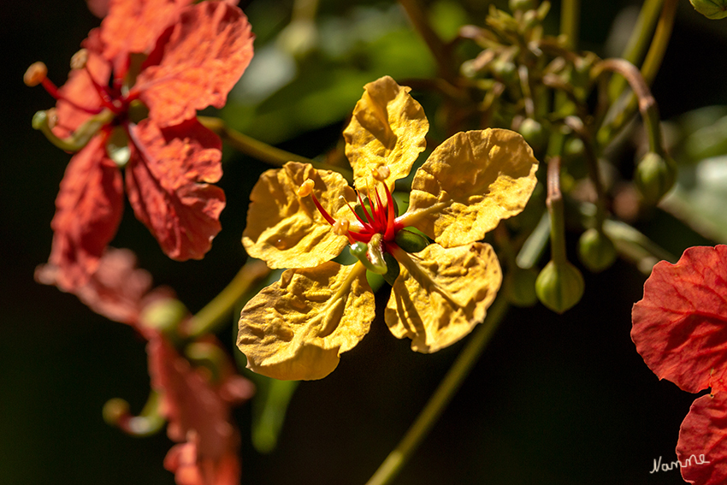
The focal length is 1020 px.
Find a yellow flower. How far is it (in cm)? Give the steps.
Pixel: (379, 239)
Edge pixels: (240, 349), (515, 133)
Size in pixels = sqrt((515 - 240)^2 + (349 - 133)^2) = 350 px
Real size: about 3.9 cm
Distance = focal length * real size / size in pixels = 1020 * 3.9 / 350 = 11.4 cm
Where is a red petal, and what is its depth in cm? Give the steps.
Pixel: (84, 217)
Edge pixels: (63, 289), (99, 137)
Size in pixels = sqrt((99 - 63)^2 + (289 - 137)^2) = 156 px
Real size: about 2.1 cm
Distance = focal length * real size / size in pixels = 1020 * 2.1 / 156 = 13.7 cm
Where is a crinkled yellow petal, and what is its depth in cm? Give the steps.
Pixel: (305, 322)
Edge pixels: (247, 357), (367, 282)
Size in pixels = sqrt((367 - 247)^2 + (357 - 282)^2) = 142 px
Real size: about 1.6 cm
Distance = focal length * real size / size in pixels = 1020 * 1.6 / 142 = 11.5 cm
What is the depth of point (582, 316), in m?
0.177
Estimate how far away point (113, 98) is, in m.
0.140
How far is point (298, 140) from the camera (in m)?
0.187
